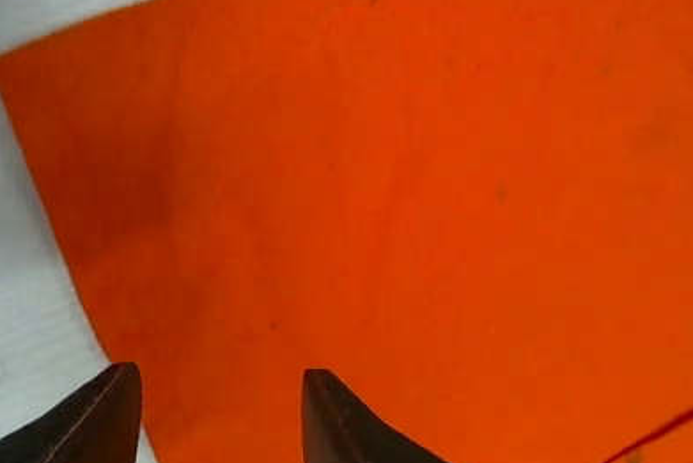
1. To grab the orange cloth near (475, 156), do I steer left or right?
Right
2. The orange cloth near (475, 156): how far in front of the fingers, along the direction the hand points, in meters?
Roughly 0.102 m
